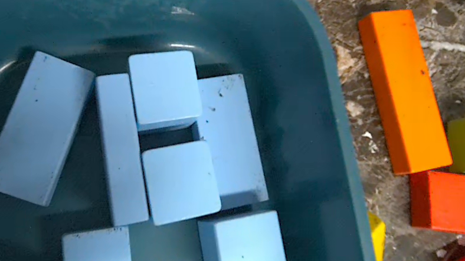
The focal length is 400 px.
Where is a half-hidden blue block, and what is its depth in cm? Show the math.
Location: (36, 135)
Opposite edges: (7, 117), (72, 142)
Span in the image = √((72 − 7)² + (142 − 117)²) = 70 px
Physical span ≈ 2.9 cm
Distance = focal length × physical span / span in the image = 400 × 2.9 / 70 = 16.6 cm
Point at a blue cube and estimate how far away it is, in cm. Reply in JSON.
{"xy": [241, 243], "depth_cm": 16.9}
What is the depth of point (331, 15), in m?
0.244
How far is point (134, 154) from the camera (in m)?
0.168
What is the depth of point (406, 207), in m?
0.228
